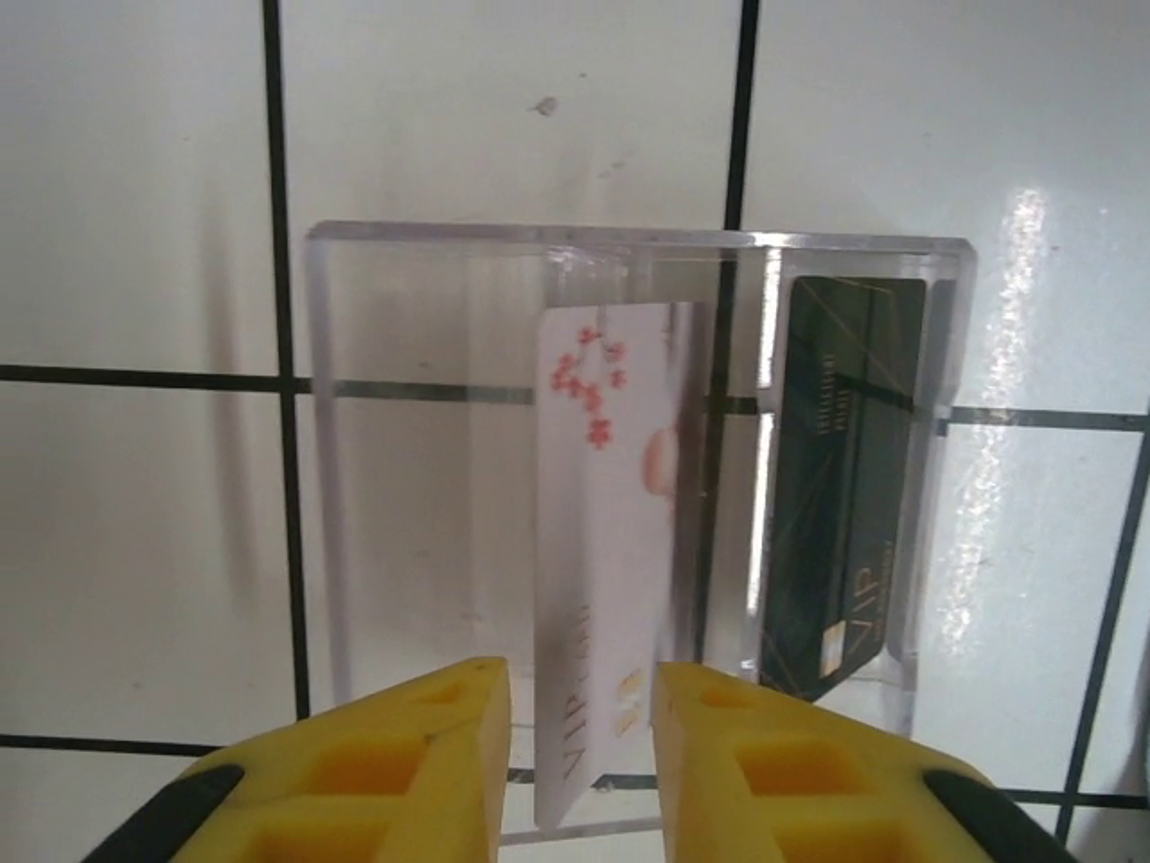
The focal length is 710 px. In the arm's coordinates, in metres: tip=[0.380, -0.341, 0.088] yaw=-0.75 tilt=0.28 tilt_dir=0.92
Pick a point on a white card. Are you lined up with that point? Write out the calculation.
White card: at (611, 542)
Where the gripper would land: (585, 609)
Offset right in the image ≈ 0.005 m
Offset up in the image ≈ 0.010 m
Image right, in the arm's axes = (cos(yaw), sin(yaw)) = (cos(-0.75), sin(-0.75)) = (0.732, -0.682)
Image up, in the arm's axes = (-sin(yaw), cos(yaw)) = (0.682, 0.732)
Move = offset right × image right + offset up × image up = 0.005 × (0.732, -0.682) + 0.010 × (0.682, 0.732) = (0.010, 0.004) m
New position = tip + move = (0.380, -0.341) + (0.010, 0.004) = (0.390, -0.337) m
Distance to move = √(0.010² + 0.004²) = 0.011 m
Lined up (within 0.02 m)? 0.011 < 0.02, so yes
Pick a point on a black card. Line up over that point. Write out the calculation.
Black card: at (843, 488)
Where the gripper would land: (585, 609)
Offset right in the image ≈ 0.049 m
Offset up in the image ≈ 0.017 m
Image right, in the arm's axes = (cos(yaw), sin(yaw)) = (cos(-0.75), sin(-0.75)) = (0.732, -0.682)
Image up, in the arm's axes = (-sin(yaw), cos(yaw)) = (0.682, 0.732)
Move = offset right × image right + offset up × image up = 0.049 × (0.732, -0.682) + 0.017 × (0.682, 0.732) = (0.047, -0.021) m
New position = tip + move = (0.380, -0.341) + (0.047, -0.021) = (0.427, -0.362) m
Distance to move = √(0.047² + (-0.021)²) = 0.051 m
Already lined up (within 0.02 m)? 0.051 ≥ 0.02, so no
